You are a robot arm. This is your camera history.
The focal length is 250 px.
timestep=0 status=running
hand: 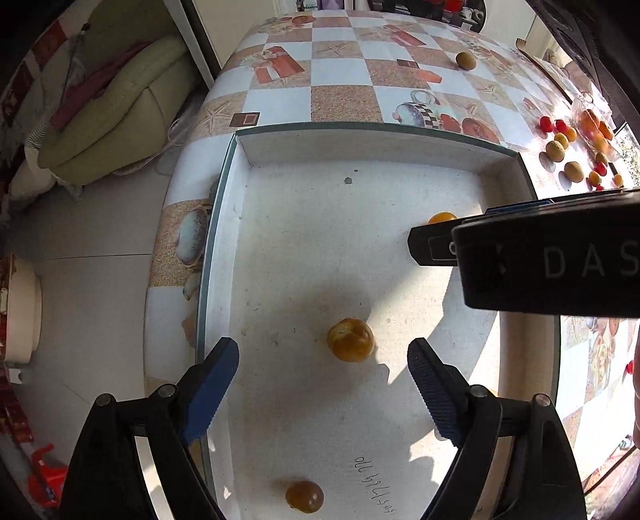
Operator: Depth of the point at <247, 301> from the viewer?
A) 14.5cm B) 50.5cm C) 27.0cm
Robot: A
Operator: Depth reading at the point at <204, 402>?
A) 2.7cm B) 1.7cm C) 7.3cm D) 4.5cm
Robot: C
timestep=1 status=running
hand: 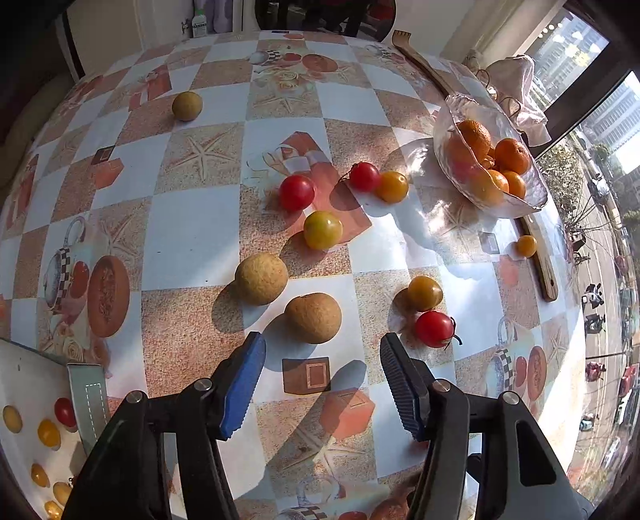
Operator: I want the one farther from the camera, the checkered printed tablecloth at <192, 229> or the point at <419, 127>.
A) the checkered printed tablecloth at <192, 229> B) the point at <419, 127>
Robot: B
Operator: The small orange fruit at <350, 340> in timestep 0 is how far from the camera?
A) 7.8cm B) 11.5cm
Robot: B
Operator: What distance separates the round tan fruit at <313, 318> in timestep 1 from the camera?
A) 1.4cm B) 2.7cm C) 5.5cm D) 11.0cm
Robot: D
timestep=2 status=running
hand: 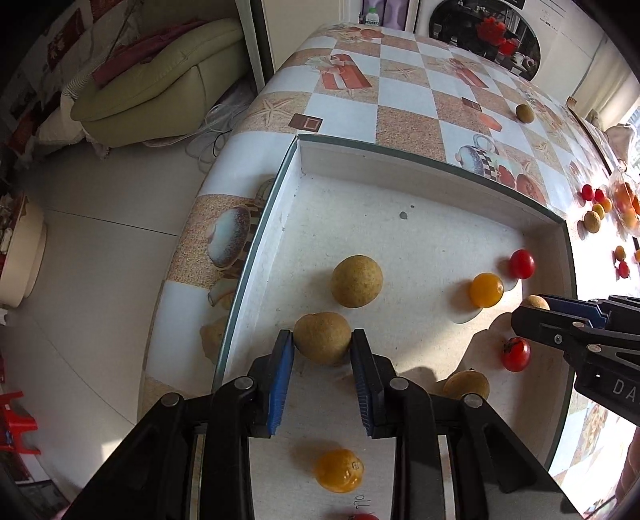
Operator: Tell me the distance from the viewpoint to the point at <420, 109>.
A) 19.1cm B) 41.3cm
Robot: A
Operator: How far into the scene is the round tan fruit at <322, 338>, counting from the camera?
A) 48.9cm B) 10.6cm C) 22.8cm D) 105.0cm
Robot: B
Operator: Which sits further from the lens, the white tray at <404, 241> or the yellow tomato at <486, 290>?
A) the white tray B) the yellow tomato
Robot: A
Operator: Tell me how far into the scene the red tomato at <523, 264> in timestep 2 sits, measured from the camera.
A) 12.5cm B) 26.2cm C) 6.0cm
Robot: A
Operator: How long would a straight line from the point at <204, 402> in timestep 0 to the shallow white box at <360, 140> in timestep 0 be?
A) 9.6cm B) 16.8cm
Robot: B
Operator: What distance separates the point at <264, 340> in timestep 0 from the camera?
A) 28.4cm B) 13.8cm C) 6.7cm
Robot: B
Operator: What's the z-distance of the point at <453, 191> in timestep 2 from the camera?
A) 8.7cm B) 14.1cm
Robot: B
